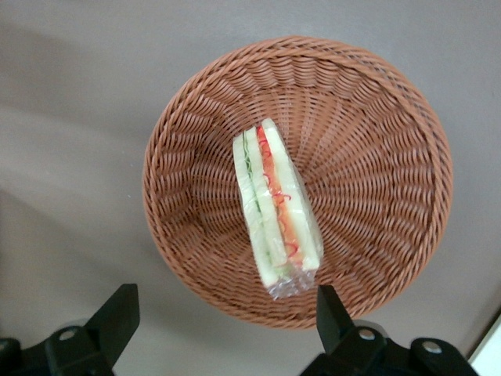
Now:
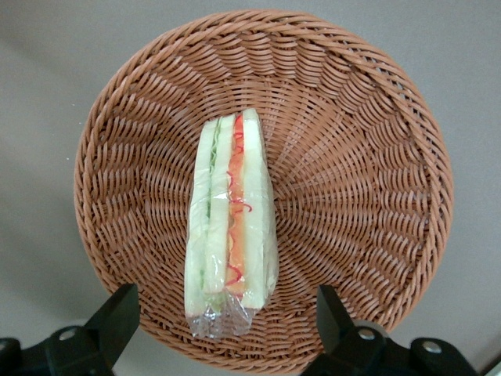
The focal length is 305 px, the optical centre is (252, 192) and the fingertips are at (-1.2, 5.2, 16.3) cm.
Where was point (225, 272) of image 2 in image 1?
[285, 248]
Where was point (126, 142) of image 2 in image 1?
[175, 171]
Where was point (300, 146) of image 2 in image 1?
[313, 136]
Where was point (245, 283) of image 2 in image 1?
[302, 253]
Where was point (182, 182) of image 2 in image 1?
[225, 191]
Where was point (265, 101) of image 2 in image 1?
[276, 108]
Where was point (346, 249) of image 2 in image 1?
[373, 209]
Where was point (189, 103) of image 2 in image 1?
[216, 126]
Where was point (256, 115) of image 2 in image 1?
[272, 123]
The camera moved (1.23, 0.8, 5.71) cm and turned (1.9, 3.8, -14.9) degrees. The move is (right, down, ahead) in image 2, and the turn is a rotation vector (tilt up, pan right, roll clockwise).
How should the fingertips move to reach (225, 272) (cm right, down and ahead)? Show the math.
Same point in image 1: (285, 248)
Lens distortion: small
With the camera's turn undone = (285, 248) rotated by (-1.9, -3.8, 14.9) degrees = (248, 262)
Parallax in x = 248 − 225 = 23 px
Pixels from centre = 248 − 252 = -4 px
Depth = (focal length × move right − pixels from centre × move ahead) ÷ parallax = (305 × 1.23 − (-4) × 5.71) ÷ 23 = (375.15 − (-22.84)) ÷ 23 = 397.99 ÷ 23 = 17.3 cm
Right of the camera = (x − centre x) × depth ÷ focal length = (225 − 252) × 17.3 ÷ 305 = -1.5 cm
Down from the camera = (y − centre y) × depth ÷ focal length = (272 − 192) × 17.3 ÷ 305 = 4.5 cm
From the fingertips = (right, down, depth) − fingertips = (-1.5, 4.5, 17.3) − (-1.2, 5.2, 16.3) = (-0.3, -0.7, 1.0) cm
Is that point where the fingertips would close? maybe
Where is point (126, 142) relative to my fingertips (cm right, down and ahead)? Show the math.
Same point in image 1: (175, 171)
Lens distortion: small
With the camera's turn undone = (175, 171) rotated by (-1.9, -3.8, 14.9) degrees = (160, 159)
Parallax in x = 160 − 126 = 34 px
Pixels from centre = 160 − 252 = -92 px
Depth = (focal length × move right − pixels from centre × move ahead) ÷ parallax = (305 × 1.23 − (-92) × 5.71) ÷ 34 = (375.15 − (-525.32)) ÷ 34 = 900.47 ÷ 34 = 26.5 cm
Right of the camera ≈ -11.1 cm
Down from the camera ≈ -4.3 cm
From the fingertips = (right, down, depth) − fingertips = (-11.1, -4.3, 26.5) − (-1.2, 5.2, 16.3) = (-9.9, -9.5, 10.2) cm
Is that point where the fingertips would close? no
